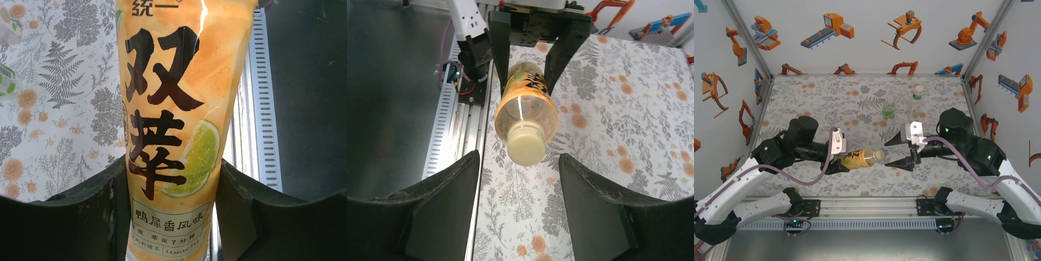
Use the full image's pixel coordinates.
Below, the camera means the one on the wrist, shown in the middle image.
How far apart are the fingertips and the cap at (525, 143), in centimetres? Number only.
1.6
